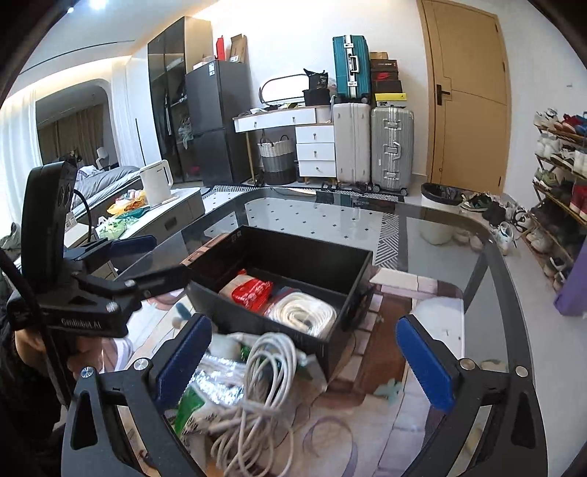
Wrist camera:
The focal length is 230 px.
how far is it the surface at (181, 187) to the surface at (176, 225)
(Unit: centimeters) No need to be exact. 188 centimeters
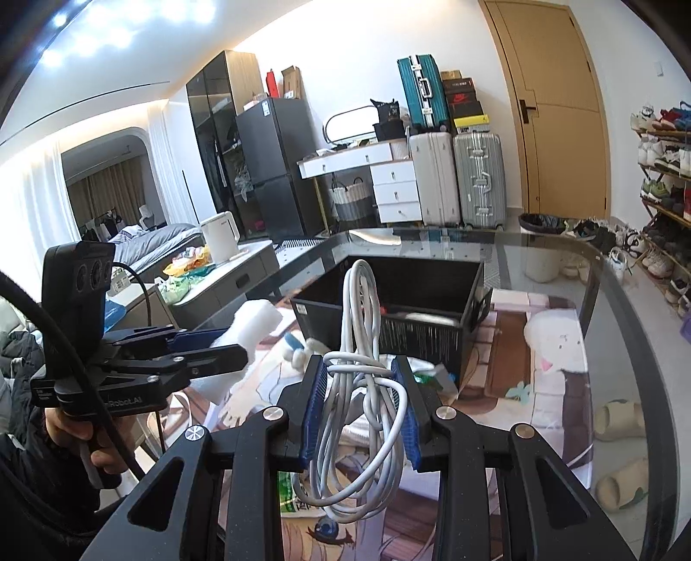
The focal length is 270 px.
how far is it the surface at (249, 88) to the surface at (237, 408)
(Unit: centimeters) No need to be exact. 303 centimeters
